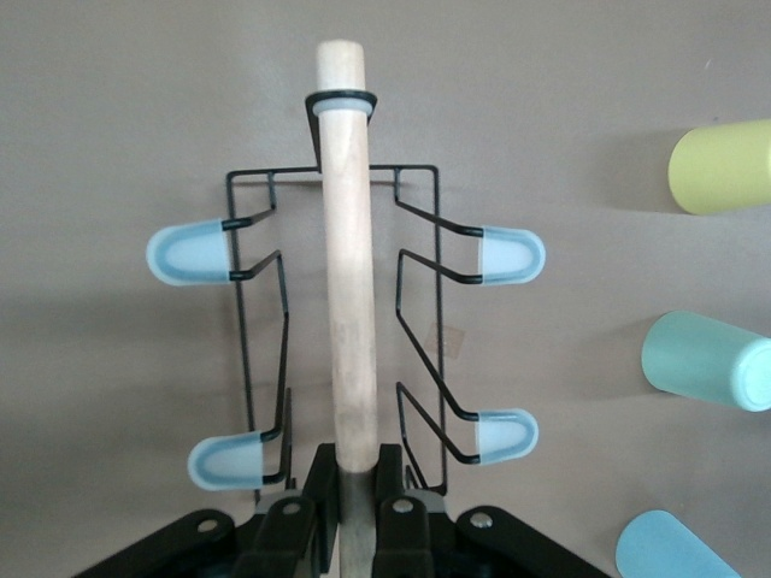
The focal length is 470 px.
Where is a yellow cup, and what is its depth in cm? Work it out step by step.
Location: (718, 163)
Opposite edges: (716, 127), (727, 210)
Span in pixels = sqrt((727 - 716)**2 + (210 - 127)**2) = 84 px
True span ~ 6.9 cm
Distance from the camera = focal length * true span / span in pixels = 470 * 6.9 / 84 = 38.6 cm
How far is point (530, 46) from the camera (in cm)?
35.8
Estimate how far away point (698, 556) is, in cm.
39.3
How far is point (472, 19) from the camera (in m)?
0.34
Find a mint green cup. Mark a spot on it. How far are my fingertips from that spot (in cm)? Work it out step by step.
Where the fingertips would meet: pixel (359, 470), depth ~ 16.4 cm
Mint green cup: pixel (696, 355), depth ~ 37.3 cm
Ahead = object depth - fingertip depth = 37.3 - 16.4 = 20.9 cm
Right of the fingertips ~ 25.8 cm
Down from the fingertips ~ -1.3 cm
Straight-line distance = sqrt(ahead**2 + right**2 + down**2) = sqrt(20.9**2 + 25.8**2 + (-1.3)**2) = 33.2 cm
